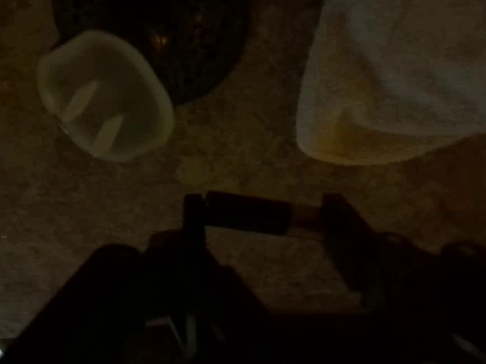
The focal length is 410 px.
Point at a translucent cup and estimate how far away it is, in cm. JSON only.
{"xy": [104, 95], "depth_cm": 12.1}
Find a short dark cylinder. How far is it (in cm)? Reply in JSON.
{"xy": [247, 213], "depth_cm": 16.3}
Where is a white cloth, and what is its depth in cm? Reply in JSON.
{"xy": [423, 62], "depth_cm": 17.9}
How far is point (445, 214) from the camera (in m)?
0.252
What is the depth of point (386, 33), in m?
0.176
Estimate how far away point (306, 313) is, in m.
0.319
